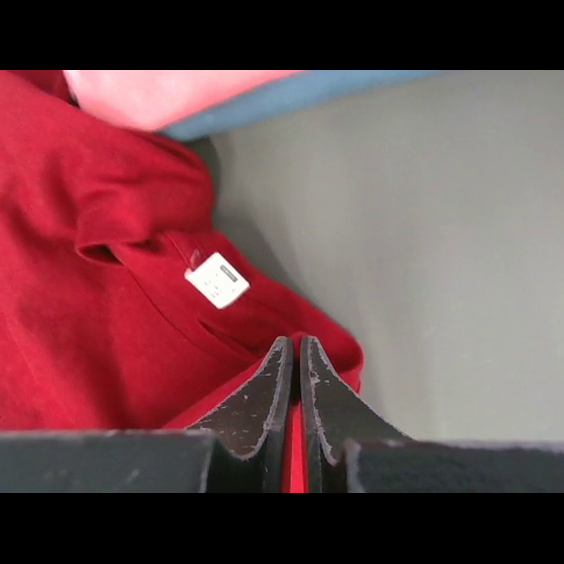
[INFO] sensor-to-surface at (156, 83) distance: 20.5 centimetres
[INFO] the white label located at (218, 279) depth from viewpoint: 22.5 centimetres
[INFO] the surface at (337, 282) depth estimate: 25.5 centimetres
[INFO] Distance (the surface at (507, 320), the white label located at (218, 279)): 15.9 centimetres
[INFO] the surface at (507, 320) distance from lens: 24.5 centimetres
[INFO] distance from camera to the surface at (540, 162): 23.2 centimetres
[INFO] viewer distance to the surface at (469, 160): 23.6 centimetres
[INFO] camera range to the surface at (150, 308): 27.0 centimetres
